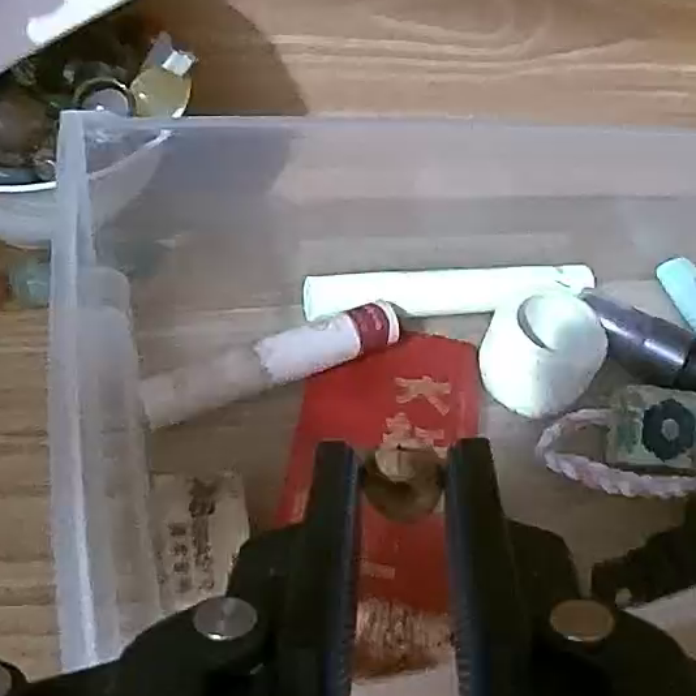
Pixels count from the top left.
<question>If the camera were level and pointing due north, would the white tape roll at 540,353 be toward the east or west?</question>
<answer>east</answer>
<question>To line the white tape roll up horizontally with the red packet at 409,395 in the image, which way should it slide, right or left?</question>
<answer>left</answer>
